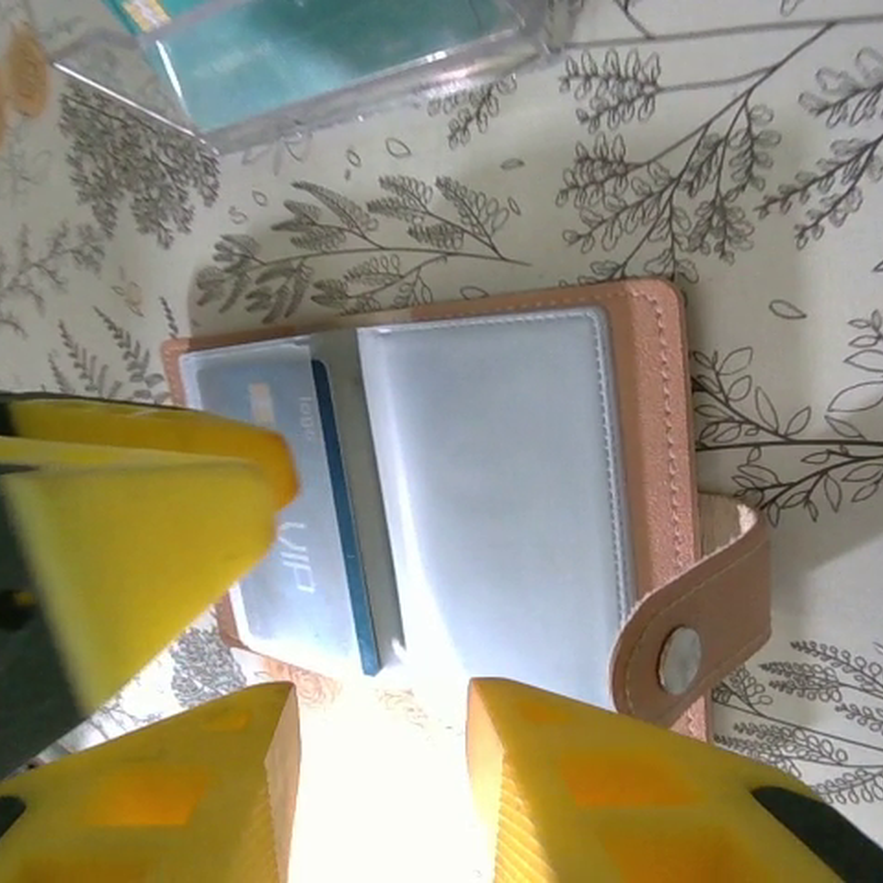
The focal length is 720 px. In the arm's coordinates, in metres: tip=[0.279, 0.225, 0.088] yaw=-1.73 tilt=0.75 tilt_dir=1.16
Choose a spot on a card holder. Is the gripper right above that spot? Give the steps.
Card holder: pixel (510, 431)
Going straight down, the gripper lands at: (603, 553)
Offset right in the image ≈ -0.020 m
Offset up in the image ≈ 0.022 m
Image right, in the arm's axes = (cos(yaw), sin(yaw)) = (cos(-1.73), sin(-1.73)) = (-0.159, -0.987)
Image up, in the arm's axes = (-sin(yaw), cos(yaw)) = (0.987, -0.159)
Move = offset right · image right + offset up · image up = -0.020 · (-0.159, -0.987) + 0.022 · (0.987, -0.159) = (0.025, 0.016) m
New position = tip + move = (0.279, 0.225) + (0.025, 0.016) = (0.304, 0.241) m
Distance to move = √(0.025² + 0.016²) = 0.030 m
Lined up (within 0.02 m)? 0.030 ≥ 0.02, so no
